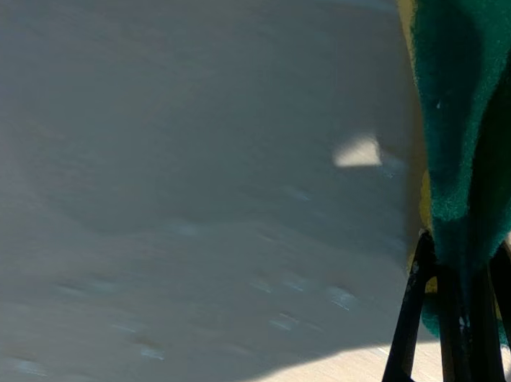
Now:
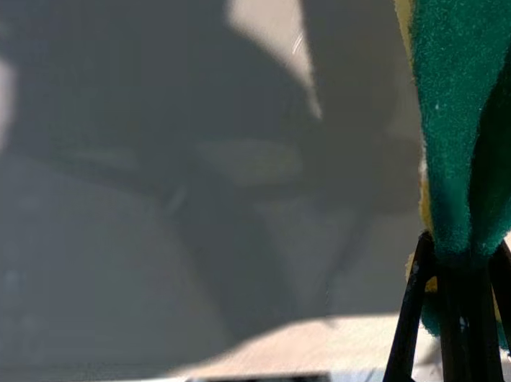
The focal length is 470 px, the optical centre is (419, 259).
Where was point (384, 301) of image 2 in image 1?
out of view
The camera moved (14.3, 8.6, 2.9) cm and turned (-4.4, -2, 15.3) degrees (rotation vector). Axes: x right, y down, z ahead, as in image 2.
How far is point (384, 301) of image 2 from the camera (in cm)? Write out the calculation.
Same point in image 1: out of view, so can't triangulate
Estimated depth ≈ 34.1 cm
